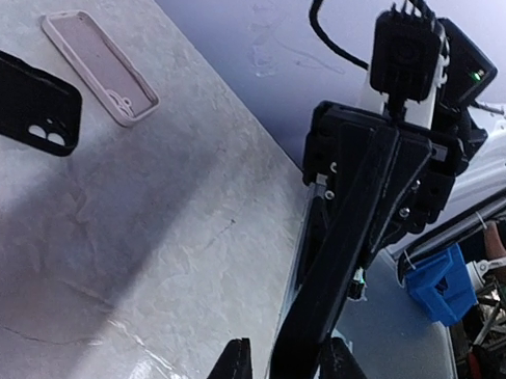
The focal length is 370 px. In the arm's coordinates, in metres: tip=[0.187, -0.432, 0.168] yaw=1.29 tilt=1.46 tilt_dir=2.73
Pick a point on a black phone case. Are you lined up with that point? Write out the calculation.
Black phone case: at (1, 95)
Going straight down, the gripper lands at: (284, 352)
Gap right in the picture: about -0.152 m
Gap up in the picture: about 0.167 m
Picture right, in the arm's axes = (cos(yaw), sin(yaw)) = (cos(1.29), sin(1.29)) = (0.277, 0.961)
Picture up, in the arm's axes = (-sin(yaw), cos(yaw)) = (-0.961, 0.277)
Move = gap right * picture right + gap up * picture up = -0.152 * (0.277, 0.961) + 0.167 * (-0.961, 0.277) = (-0.203, -0.100) m
Target = tip + move = (0.187, -0.432) + (-0.203, -0.100) = (-0.016, -0.532) m
Length of the move = sqrt((-0.203)^2 + (-0.100)^2) = 0.226 m
Lined up (within 0.02 m)? 0.226 >= 0.02, so no
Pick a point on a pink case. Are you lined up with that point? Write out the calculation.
Pink case: at (88, 50)
Going straight down, the gripper lands at: (284, 352)
Gap right in the picture: about -0.135 m
Gap up in the picture: about 0.301 m
Picture right, in the arm's axes = (cos(yaw), sin(yaw)) = (cos(1.29), sin(1.29)) = (0.277, 0.961)
Picture up, in the arm's axes = (-sin(yaw), cos(yaw)) = (-0.961, 0.277)
Move = gap right * picture right + gap up * picture up = -0.135 * (0.277, 0.961) + 0.301 * (-0.961, 0.277) = (-0.327, -0.046) m
Target = tip + move = (0.187, -0.432) + (-0.327, -0.046) = (-0.140, -0.478) m
Length of the move = sqrt((-0.327)^2 + (-0.046)^2) = 0.330 m
Lined up (within 0.02 m)? 0.330 >= 0.02, so no
